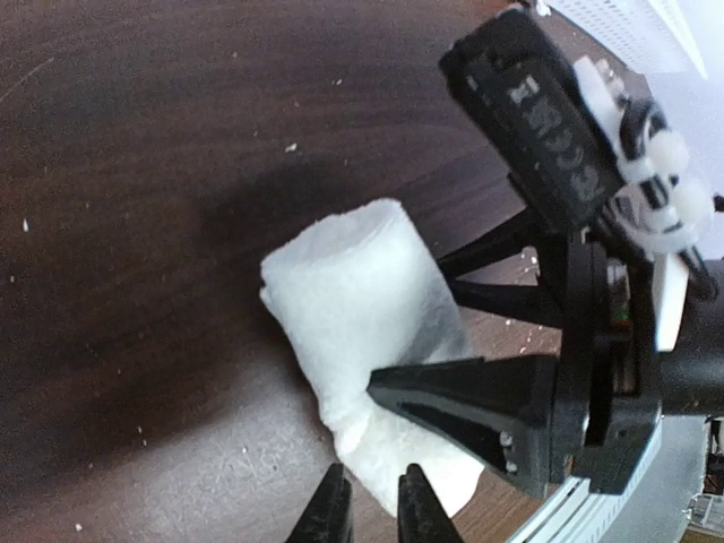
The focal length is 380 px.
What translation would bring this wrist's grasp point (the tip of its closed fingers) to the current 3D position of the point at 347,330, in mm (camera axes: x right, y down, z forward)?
(-9, -37, 35)

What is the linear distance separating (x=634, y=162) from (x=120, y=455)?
190 millimetres

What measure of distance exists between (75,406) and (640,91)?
2.233 ft

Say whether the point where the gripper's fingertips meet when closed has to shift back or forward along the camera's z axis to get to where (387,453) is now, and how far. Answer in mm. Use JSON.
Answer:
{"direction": "forward", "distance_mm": 49}

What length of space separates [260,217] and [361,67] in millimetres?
103

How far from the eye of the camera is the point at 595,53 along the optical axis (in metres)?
0.34

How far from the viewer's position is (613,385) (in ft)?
0.27

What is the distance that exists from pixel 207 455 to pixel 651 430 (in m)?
0.16

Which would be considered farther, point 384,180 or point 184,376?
point 384,180

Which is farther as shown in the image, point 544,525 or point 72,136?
point 544,525

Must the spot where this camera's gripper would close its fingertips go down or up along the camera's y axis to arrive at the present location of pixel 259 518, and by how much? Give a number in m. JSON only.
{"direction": "down", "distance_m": 0.054}

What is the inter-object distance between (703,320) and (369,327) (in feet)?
0.36

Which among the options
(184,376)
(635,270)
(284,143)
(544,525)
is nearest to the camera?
(635,270)

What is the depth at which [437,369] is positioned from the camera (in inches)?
4.69

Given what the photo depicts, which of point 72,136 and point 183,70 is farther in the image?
point 183,70

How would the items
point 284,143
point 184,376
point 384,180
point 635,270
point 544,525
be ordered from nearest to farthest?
point 635,270 → point 184,376 → point 284,143 → point 384,180 → point 544,525

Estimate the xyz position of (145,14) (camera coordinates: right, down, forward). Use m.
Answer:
(-0.108, -0.129, 0.129)

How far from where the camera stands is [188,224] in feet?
0.46

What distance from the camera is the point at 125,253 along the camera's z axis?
128mm

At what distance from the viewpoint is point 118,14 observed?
4.81 inches

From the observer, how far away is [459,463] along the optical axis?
0.15 m

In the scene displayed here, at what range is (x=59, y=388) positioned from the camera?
4.35 inches

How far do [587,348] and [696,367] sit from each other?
0.133ft

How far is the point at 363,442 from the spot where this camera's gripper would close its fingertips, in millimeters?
50

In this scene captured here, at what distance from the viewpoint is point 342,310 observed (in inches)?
4.93

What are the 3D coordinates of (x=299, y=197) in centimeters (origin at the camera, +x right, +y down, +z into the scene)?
(-3.2, -3.8, 16.5)

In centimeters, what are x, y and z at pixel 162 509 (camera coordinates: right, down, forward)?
(-8.9, 9.6, 12.5)
